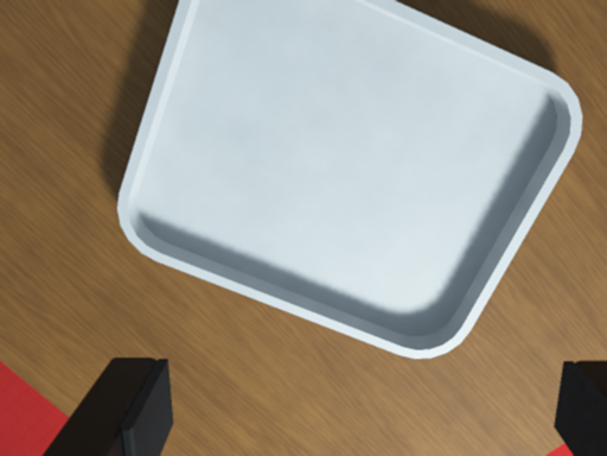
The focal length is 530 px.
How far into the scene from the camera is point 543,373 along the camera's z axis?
0.405 m

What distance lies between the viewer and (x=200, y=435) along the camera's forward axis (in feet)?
1.415

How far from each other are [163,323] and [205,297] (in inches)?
1.60

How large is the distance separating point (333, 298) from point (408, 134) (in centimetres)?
12.9

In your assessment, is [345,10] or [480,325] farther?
[480,325]

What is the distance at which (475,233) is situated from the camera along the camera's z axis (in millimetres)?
369

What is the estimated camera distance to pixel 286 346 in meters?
0.404

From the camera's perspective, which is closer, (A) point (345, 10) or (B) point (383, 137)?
(A) point (345, 10)

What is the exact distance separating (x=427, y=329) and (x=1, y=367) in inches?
51.69

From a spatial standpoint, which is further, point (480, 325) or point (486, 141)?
point (480, 325)

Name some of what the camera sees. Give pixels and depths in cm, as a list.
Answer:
- tray (345, 163): 35.6 cm

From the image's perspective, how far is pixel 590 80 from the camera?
33.8cm

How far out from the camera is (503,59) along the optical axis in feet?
1.031

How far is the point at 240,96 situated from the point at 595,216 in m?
0.258

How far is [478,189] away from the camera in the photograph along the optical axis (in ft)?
1.178

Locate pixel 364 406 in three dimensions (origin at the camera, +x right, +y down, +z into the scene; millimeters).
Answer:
(49, 142, 419)

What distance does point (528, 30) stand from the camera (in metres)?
0.330

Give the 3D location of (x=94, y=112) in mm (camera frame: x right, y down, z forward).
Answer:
(-140, -78, 353)
